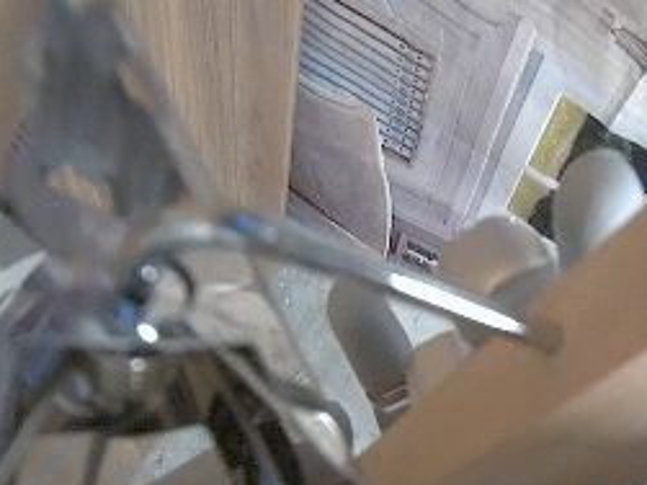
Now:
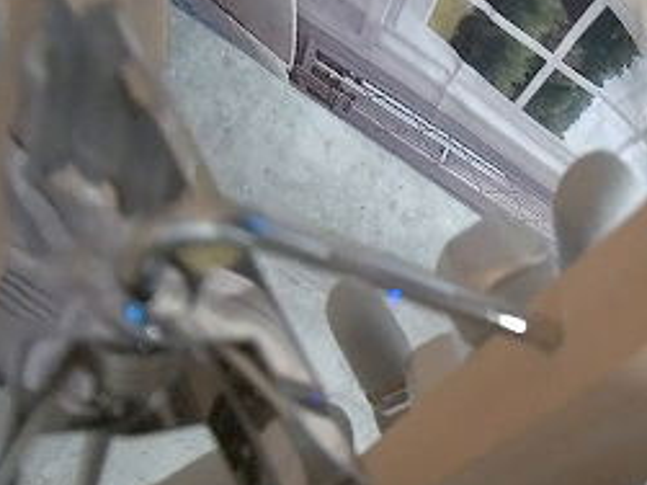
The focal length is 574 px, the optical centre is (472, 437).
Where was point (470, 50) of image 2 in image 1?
[547, 225]
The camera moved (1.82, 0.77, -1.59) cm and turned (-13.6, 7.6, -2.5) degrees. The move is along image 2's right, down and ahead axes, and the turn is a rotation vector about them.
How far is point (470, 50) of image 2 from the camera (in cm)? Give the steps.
In image 1: (547, 225)
Lens distortion: small, but non-square pixels can throw off triangulation
Estimated depth ~ 62.0 cm
